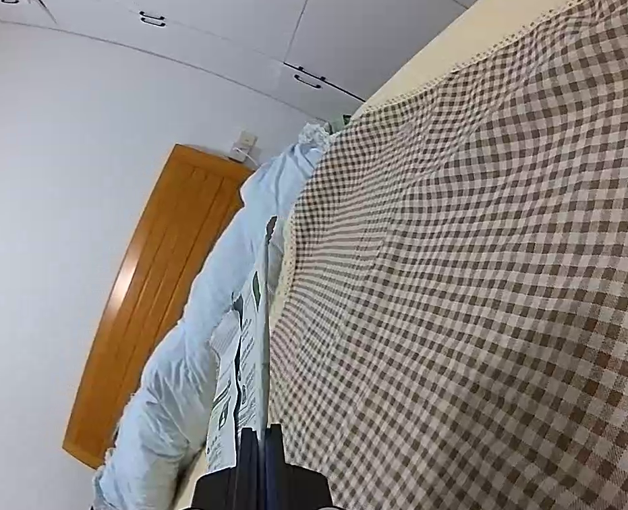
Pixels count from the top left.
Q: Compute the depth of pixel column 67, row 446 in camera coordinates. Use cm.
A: 180 cm
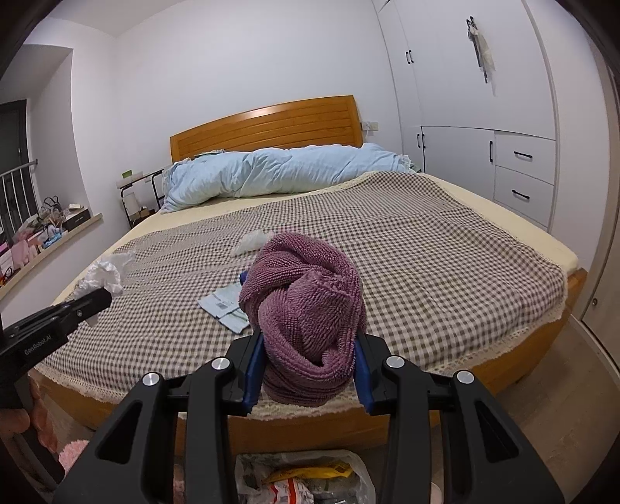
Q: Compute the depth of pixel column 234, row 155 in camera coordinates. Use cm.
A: 126 cm
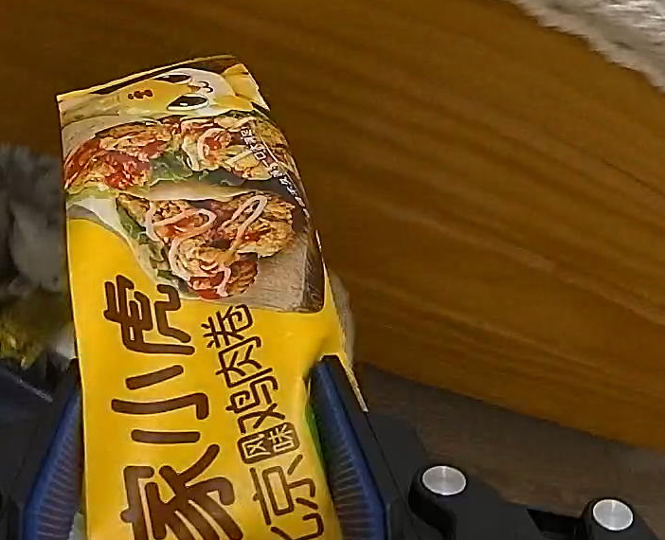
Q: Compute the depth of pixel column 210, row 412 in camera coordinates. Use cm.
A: 11 cm
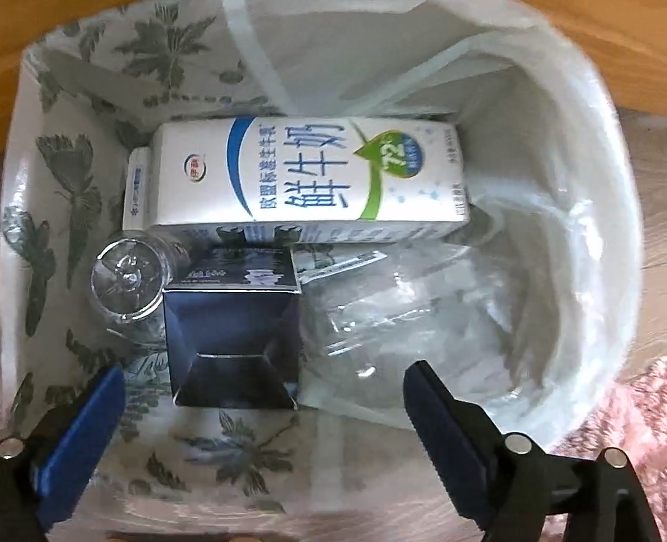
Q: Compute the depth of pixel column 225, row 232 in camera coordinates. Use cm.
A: 23 cm
